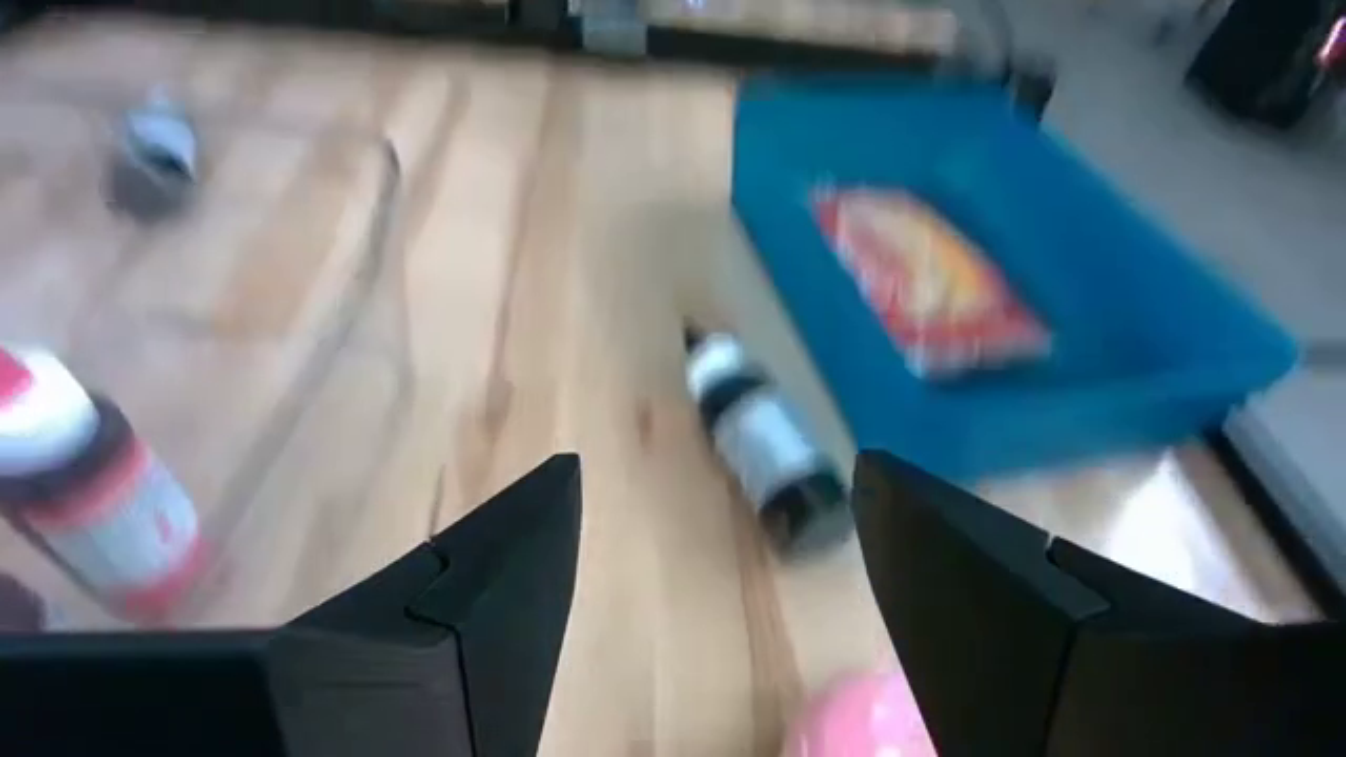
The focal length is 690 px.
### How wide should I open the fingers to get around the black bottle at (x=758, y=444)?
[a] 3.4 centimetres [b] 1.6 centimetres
a

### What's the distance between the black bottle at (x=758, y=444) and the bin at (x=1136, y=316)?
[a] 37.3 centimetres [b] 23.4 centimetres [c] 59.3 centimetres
b

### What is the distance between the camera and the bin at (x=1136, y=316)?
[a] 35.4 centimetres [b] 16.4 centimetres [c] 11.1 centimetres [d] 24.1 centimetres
a

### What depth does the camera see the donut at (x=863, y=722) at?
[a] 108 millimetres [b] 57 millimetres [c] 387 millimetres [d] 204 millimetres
d

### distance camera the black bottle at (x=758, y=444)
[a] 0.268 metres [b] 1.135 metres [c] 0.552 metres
a

